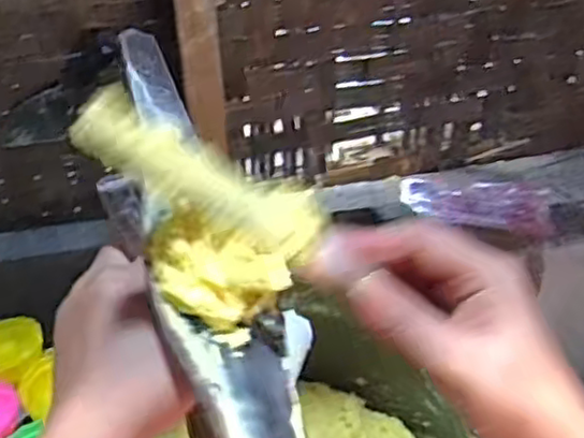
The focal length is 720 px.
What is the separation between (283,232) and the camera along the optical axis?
0.295 meters

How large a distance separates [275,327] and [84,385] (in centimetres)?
8.5

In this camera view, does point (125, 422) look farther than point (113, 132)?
Yes

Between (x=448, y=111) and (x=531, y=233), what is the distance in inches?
7.83

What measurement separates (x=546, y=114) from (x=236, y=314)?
883 mm

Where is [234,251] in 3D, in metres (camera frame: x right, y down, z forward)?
(-0.023, 0.013, 0.284)

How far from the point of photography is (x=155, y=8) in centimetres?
79.2

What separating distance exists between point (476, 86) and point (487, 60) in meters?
0.038

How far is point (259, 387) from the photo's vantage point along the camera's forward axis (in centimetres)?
28.3

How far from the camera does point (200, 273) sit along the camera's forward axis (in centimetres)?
28.0

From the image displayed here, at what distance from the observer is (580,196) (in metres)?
1.043

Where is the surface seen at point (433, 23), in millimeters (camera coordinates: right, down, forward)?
(177, -248, 921)

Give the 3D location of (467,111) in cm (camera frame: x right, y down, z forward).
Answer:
(24.3, -15.1, 102.7)

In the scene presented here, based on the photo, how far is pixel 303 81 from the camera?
3.049 ft

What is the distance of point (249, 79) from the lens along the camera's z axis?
0.903m

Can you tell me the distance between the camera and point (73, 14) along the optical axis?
0.775 metres

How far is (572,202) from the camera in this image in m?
1.044

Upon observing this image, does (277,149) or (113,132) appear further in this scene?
(277,149)

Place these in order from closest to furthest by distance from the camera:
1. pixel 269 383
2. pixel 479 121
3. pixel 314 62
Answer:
pixel 269 383, pixel 314 62, pixel 479 121

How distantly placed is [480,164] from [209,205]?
0.885 meters

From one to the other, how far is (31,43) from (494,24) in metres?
0.579

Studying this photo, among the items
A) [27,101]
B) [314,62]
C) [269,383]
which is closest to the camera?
[269,383]
